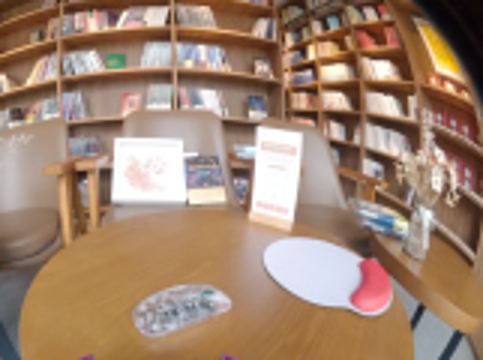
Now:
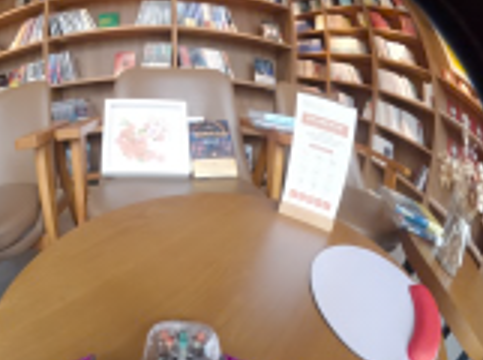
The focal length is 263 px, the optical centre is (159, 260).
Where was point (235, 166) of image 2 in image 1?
[224, 194]
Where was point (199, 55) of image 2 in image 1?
[197, 95]
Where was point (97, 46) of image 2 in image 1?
[106, 86]
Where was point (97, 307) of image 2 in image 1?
[112, 268]
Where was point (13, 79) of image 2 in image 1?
[28, 114]
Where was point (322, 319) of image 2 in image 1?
[269, 276]
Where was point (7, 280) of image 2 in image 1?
[23, 296]
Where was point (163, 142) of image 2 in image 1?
[163, 175]
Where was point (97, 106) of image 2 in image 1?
[106, 144]
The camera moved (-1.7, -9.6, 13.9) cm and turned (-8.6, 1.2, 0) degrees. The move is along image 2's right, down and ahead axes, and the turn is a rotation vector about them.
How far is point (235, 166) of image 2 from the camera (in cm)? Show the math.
In image 1: (224, 194)
Lens distortion: too large to triangulate
Estimated depth ≈ 83.6 cm
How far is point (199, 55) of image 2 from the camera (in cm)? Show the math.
In image 1: (197, 95)
Lens distortion: too large to triangulate
Estimated depth ≈ 136.4 cm
